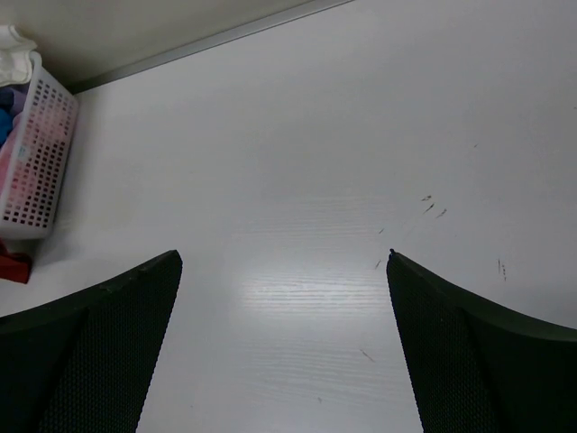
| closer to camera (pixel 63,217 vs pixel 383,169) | pixel 383,169 |
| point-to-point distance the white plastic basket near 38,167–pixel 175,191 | 10.7 inches |
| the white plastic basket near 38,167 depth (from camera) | 23.6 inches |
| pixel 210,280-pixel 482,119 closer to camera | pixel 482,119 |
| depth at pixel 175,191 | 21.1 inches |
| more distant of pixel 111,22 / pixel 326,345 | pixel 111,22 |
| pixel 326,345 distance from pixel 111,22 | 23.3 inches |
